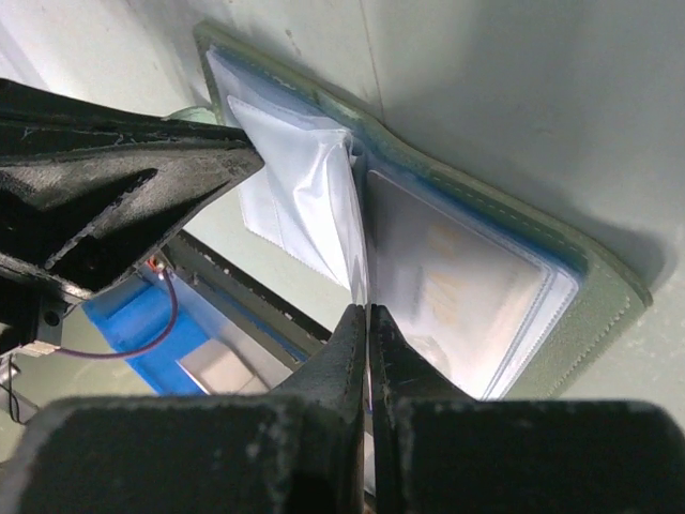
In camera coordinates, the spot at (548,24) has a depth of 76 millimeters.
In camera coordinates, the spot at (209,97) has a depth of 190 millimeters.
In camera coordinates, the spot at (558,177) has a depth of 94 millimeters.
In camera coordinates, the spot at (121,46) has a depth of 221 millimeters.
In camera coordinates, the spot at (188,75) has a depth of 190 millimeters.
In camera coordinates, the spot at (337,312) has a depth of 251 millimeters.
